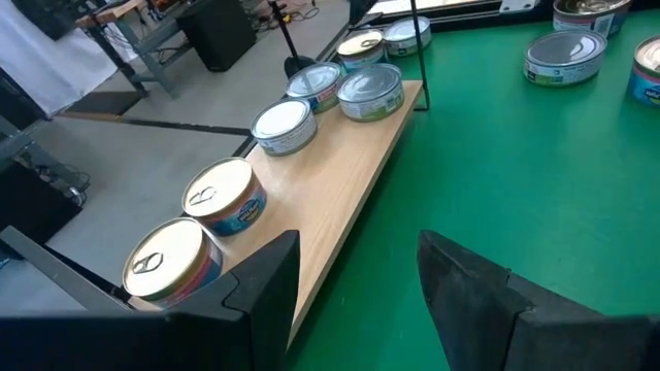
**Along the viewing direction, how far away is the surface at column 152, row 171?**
About 237.6 centimetres from the camera.

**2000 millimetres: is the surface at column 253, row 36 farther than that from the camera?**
Yes

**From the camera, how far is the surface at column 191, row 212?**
I'd say 34.5 centimetres.

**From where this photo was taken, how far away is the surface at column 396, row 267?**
Depth: 32.2 centimetres.

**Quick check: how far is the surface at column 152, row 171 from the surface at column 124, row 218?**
The distance is about 42.5 centimetres.

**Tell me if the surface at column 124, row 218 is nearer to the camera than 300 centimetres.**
Yes

